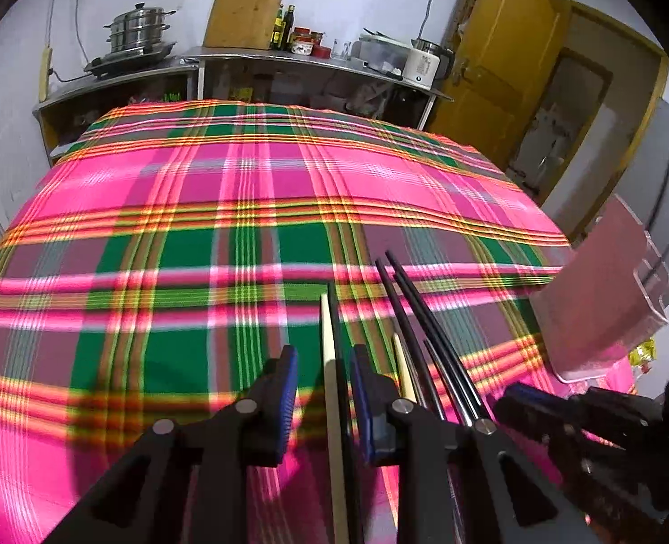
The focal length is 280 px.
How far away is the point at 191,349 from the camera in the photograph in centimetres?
12.1

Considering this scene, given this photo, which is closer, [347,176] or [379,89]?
[347,176]

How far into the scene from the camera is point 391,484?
0.102 m

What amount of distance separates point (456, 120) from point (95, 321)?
1659 mm

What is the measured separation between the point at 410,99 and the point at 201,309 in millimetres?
1568

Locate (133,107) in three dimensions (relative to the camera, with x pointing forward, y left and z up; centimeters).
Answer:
(30.0, 32.0, 27.3)

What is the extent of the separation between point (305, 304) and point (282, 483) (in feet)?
0.319

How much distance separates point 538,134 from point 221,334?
3983 mm

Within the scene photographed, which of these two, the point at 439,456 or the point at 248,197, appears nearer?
the point at 439,456

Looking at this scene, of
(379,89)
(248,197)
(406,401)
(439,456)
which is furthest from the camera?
(379,89)

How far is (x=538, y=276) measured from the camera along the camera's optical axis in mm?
254

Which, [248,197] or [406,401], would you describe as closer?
[406,401]

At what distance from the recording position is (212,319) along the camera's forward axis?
0.135 meters

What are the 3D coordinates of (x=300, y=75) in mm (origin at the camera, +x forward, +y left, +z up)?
(1104, 152, 972)

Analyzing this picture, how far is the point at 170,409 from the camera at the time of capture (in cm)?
10.0

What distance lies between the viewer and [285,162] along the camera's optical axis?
24.6cm

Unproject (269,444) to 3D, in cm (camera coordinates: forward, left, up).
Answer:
(6.6, 1.8, -4.9)

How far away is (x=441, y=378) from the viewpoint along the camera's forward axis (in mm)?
147

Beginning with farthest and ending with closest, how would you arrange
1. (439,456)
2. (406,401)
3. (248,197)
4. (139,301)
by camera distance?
1. (248,197)
2. (139,301)
3. (406,401)
4. (439,456)

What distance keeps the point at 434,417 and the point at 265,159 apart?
25.1 cm

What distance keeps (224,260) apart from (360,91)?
1.446 m

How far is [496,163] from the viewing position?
5.348ft

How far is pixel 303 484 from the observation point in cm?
9.6
